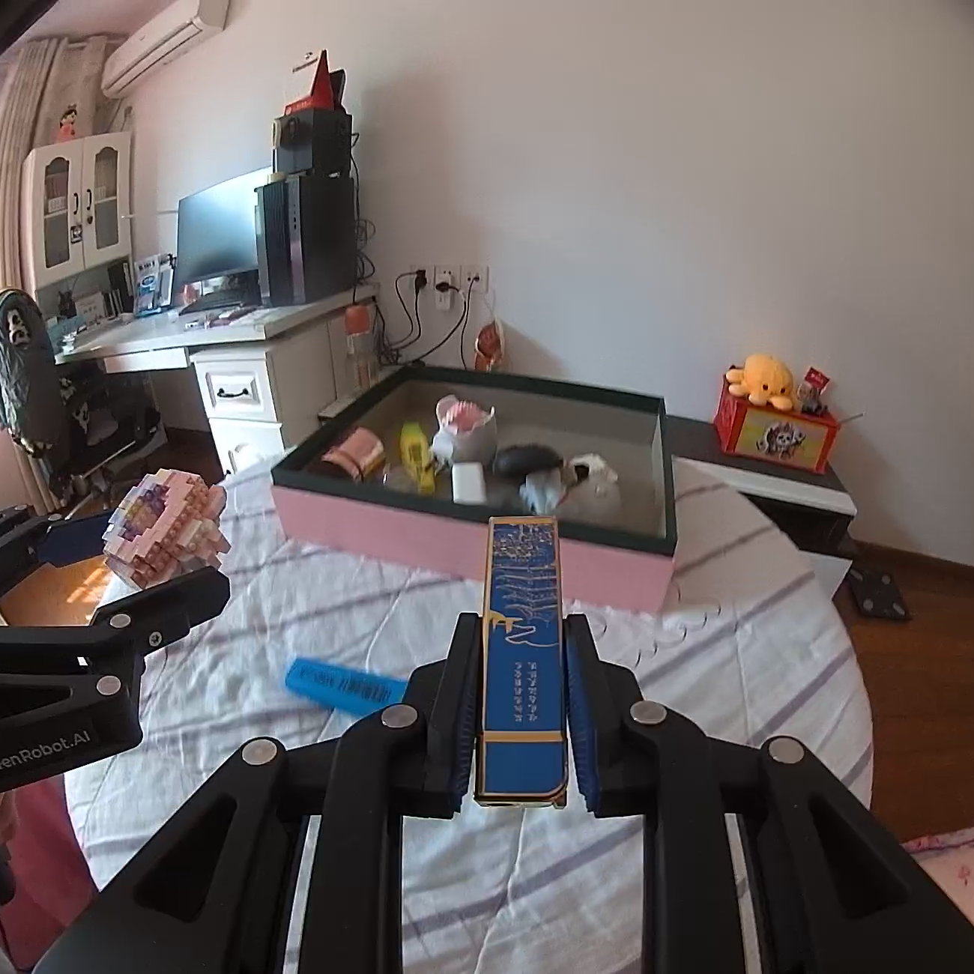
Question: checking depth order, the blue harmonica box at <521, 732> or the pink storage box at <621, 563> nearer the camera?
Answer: The blue harmonica box

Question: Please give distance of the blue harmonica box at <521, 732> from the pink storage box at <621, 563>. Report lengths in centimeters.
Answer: 19 cm

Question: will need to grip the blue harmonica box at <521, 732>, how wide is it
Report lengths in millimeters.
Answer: 18 mm

